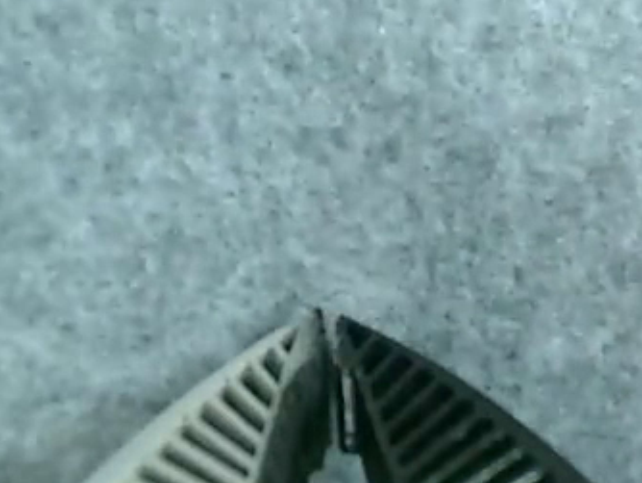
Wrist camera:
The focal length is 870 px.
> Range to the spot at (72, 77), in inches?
5.3 inches.
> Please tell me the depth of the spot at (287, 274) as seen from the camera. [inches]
5.7 inches.
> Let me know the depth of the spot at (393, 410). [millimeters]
127 millimeters.
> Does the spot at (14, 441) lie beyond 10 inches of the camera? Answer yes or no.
No.
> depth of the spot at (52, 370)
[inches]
5.5 inches.
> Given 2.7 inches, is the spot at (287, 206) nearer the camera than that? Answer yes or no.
No.
